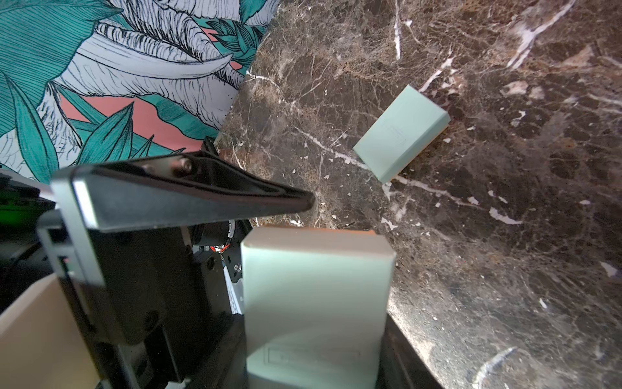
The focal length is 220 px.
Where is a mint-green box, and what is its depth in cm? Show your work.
Pixel: (316, 286)
Opposite edges: (243, 307), (386, 307)
Apparent size = 386 - 243 = 143 px
Real size: about 5.0 cm
Depth = focal length * real size / apparent size = 220 * 5.0 / 143 = 7.7 cm
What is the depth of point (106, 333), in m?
0.089
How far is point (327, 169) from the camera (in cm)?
30.9
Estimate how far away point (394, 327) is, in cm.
8.3
